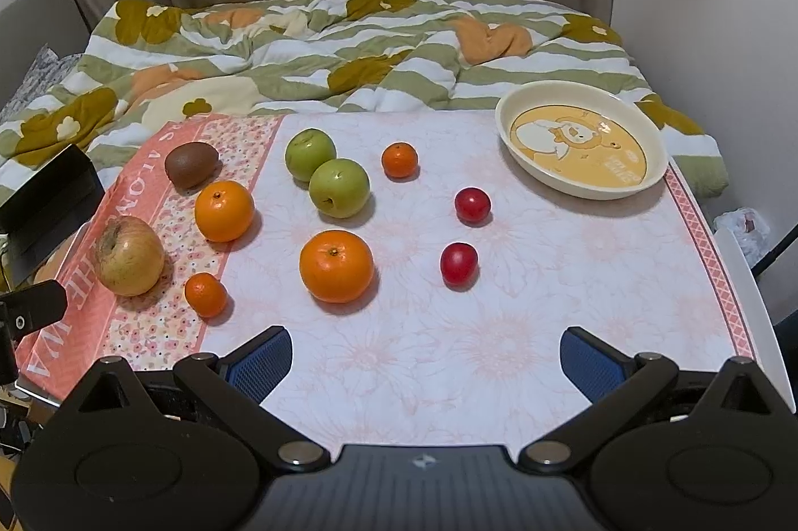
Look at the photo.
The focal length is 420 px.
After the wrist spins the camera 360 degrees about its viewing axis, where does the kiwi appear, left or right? Left.
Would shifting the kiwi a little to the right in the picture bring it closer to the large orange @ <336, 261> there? Yes.
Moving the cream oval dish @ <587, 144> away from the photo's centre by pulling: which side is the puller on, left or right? Right.
